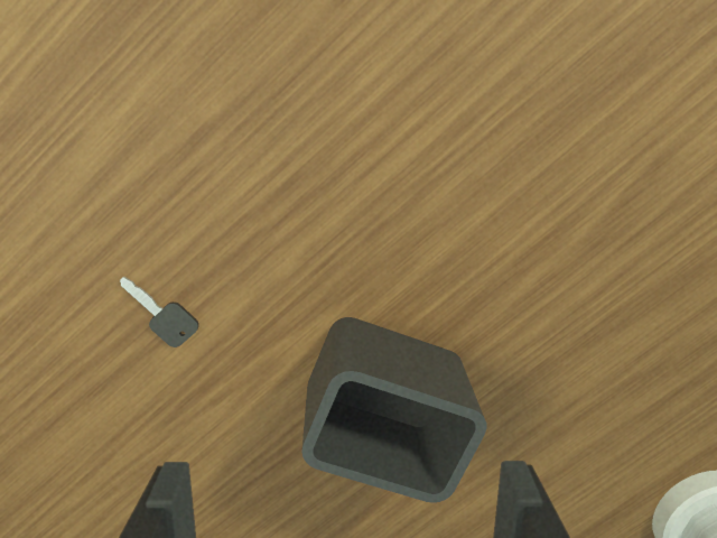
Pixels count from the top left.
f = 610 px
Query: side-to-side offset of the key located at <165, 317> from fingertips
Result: Left by 12.6 cm.
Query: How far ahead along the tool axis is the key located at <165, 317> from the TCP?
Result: 26.5 cm.
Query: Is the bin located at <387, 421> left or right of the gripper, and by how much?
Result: Right by 2.9 cm.
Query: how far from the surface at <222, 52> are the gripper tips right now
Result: 29.7 cm.
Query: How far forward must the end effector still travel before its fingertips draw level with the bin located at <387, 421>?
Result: 26.2 cm.
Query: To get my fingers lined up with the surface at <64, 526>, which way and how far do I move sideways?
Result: Left by 22.4 cm.
